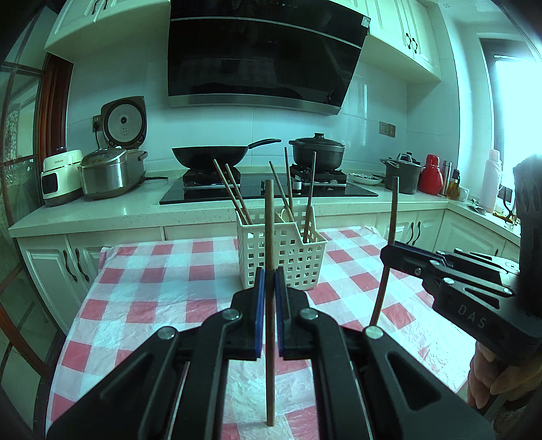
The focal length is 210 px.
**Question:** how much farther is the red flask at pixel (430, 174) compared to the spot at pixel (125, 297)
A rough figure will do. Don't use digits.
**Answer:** Sixty-two centimetres.

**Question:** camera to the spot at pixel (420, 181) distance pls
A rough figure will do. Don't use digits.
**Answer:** One hundred two centimetres.

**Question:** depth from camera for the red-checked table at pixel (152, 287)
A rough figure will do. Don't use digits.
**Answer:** Thirty-six centimetres.

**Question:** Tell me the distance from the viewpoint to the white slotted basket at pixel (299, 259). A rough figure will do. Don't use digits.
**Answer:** Thirty-six centimetres.

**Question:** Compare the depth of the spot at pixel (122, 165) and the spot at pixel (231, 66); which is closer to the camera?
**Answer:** The spot at pixel (122, 165).

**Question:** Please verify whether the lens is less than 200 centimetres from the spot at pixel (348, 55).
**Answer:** Yes.

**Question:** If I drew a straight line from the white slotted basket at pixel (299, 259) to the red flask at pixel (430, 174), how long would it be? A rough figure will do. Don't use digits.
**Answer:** One hundred twelve centimetres.

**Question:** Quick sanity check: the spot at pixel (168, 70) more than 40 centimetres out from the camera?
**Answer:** Yes.

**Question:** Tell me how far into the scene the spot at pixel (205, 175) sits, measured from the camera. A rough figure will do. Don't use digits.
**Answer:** Seventy-three centimetres.

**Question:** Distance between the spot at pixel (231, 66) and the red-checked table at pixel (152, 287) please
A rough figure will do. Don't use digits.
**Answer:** Ninety-one centimetres.

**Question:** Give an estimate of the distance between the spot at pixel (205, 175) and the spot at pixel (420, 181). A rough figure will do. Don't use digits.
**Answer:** One hundred nineteen centimetres.

